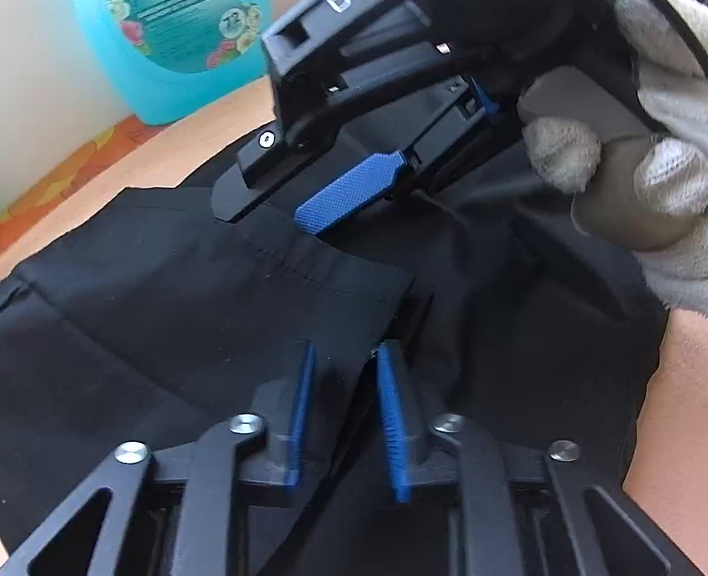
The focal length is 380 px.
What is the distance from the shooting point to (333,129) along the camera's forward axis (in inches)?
4.62

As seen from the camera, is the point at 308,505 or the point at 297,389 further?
the point at 308,505

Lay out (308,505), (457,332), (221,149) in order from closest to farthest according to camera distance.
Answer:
(308,505) < (457,332) < (221,149)

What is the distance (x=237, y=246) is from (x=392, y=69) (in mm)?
108

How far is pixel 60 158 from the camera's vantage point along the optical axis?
29.4 cm

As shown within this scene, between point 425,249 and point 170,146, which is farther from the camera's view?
point 170,146

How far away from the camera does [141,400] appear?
138mm

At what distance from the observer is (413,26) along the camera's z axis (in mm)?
91

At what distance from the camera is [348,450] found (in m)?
0.13

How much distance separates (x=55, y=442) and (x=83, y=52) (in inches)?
13.29

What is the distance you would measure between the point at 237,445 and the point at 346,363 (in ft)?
0.26

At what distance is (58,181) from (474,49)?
37.3 cm

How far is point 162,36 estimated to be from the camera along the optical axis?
0.788ft

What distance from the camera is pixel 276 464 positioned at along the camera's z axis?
2.79 inches

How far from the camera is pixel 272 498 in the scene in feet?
0.22

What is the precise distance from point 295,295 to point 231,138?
17.1cm

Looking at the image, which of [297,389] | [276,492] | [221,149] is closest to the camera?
[276,492]

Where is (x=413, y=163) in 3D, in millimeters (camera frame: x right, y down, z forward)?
(30, -62, 181)

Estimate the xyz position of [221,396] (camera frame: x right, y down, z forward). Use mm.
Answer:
(-53, 44, 142)

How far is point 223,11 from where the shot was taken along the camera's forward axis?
259 millimetres

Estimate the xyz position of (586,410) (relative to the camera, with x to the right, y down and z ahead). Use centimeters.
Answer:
(10.2, 5.6, 13.9)

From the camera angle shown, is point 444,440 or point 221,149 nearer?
point 444,440

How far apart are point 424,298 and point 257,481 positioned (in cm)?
12.4
